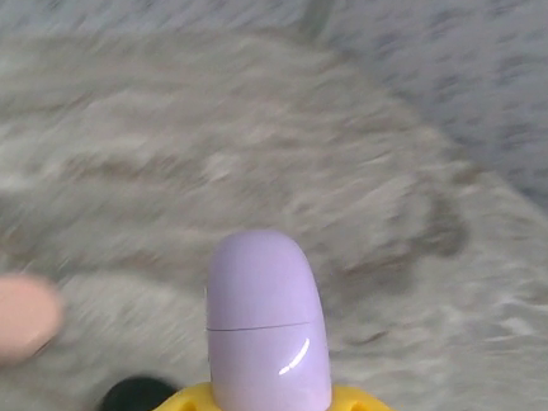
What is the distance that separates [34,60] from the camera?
46.4 cm

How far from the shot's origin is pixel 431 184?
57.3 cm

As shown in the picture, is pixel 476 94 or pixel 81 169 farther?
pixel 476 94

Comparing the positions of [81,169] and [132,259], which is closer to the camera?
[132,259]

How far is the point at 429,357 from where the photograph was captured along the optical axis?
37.0cm

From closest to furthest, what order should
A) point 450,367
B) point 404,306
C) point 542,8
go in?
point 450,367 < point 404,306 < point 542,8

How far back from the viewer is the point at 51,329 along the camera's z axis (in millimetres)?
257

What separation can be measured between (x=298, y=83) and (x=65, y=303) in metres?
0.44

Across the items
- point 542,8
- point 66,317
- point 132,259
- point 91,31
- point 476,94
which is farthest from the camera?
point 476,94

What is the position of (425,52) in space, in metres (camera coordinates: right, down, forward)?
(0.224, -0.225, 0.756)

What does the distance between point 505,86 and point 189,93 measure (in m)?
0.44

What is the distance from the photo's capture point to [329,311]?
367 millimetres

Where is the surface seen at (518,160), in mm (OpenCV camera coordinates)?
(337, -62, 701)

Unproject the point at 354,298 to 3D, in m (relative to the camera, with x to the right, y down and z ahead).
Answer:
(0.062, 0.073, 0.386)

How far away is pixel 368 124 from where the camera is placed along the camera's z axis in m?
0.63

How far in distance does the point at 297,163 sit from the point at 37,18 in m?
0.31

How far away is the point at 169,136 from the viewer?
17.88 inches

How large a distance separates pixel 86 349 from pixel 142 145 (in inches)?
8.08

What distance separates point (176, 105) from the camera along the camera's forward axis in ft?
1.63

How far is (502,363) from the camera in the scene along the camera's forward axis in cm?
39.4

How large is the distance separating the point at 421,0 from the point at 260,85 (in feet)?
1.02

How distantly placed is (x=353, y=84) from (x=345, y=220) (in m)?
0.31

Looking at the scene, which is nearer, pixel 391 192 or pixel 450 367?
pixel 450 367
